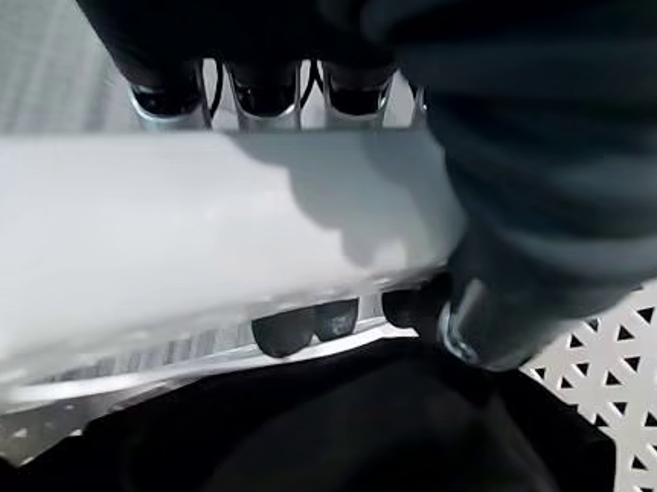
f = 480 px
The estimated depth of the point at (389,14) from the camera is 6 cm.
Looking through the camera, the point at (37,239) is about 6 cm away.
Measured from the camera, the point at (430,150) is 8 cm away.
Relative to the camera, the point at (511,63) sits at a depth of 6 cm.
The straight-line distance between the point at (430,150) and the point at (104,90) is 72 cm.
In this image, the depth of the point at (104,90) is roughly 68 cm.
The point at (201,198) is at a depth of 7 cm.
